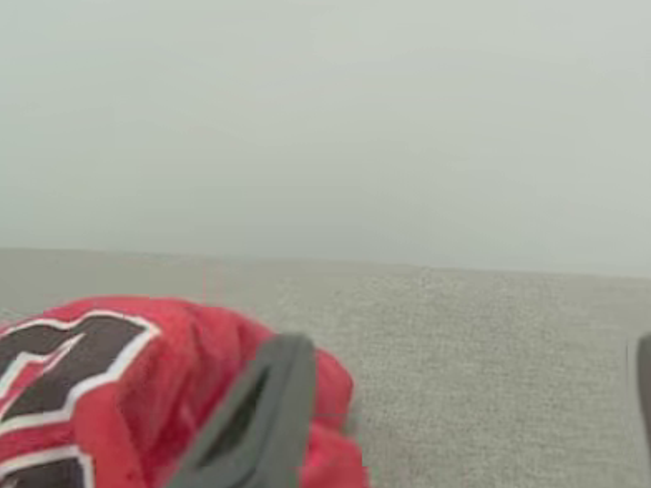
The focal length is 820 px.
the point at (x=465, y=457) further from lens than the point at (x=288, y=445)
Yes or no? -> Yes
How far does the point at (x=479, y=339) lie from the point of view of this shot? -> 38.2 centimetres
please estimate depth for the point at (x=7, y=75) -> 70.6 centimetres
